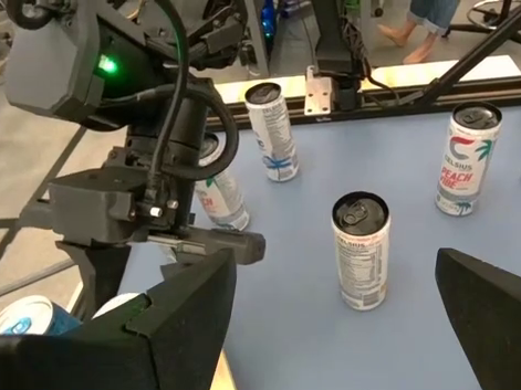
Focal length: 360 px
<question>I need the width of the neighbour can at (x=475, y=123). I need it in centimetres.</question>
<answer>Probably around 5.1 centimetres.</answer>
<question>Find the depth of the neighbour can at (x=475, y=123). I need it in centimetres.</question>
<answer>40.6 centimetres, roughly.</answer>
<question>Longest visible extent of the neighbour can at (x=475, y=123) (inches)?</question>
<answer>It comes to about 6.2 inches.</answer>
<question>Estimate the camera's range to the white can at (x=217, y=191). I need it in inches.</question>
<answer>The white can at (x=217, y=191) sits about 18.9 inches away.</answer>
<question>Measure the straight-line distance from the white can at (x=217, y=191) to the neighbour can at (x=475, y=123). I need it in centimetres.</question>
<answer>approx 32.8 centimetres</answer>
